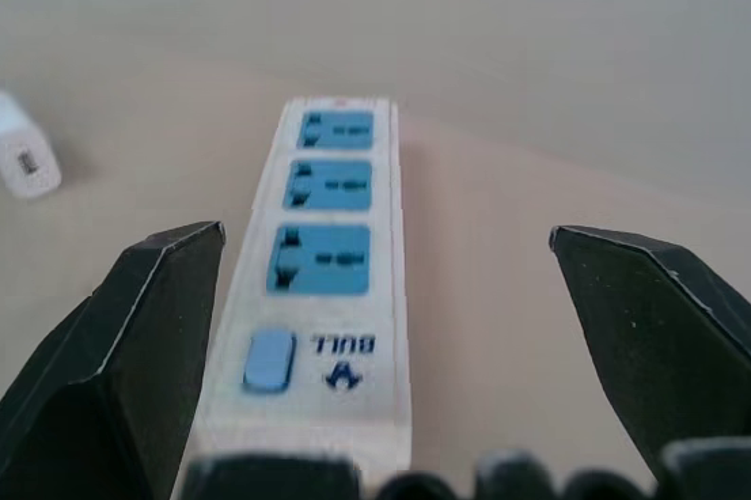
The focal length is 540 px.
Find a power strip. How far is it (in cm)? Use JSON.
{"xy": [308, 367], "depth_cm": 15.1}
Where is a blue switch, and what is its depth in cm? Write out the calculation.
Pixel: (273, 344)
Edges: (263, 392), (275, 329)
Size in pixels = √((275 − 263)² + (392 − 329)²) = 64 px
Actual size ≈ 1.9 cm
Distance from the camera = focal length × actual size / size in pixels = 540 × 1.9 / 64 = 16.0 cm
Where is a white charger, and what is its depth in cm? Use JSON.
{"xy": [16, 146], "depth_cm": 24.5}
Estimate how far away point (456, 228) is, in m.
0.245
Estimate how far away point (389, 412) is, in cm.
14.1
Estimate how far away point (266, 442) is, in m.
0.138
